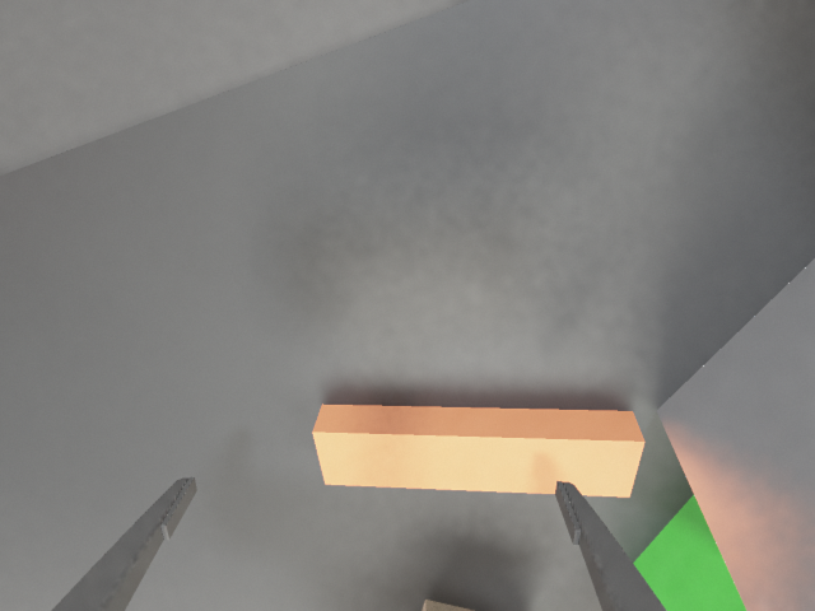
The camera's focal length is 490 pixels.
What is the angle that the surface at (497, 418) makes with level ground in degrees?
90

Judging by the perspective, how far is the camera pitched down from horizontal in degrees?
57

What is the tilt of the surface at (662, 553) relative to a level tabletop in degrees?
64

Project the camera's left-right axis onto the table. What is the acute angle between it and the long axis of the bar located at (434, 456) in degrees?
4

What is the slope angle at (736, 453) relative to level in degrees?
90

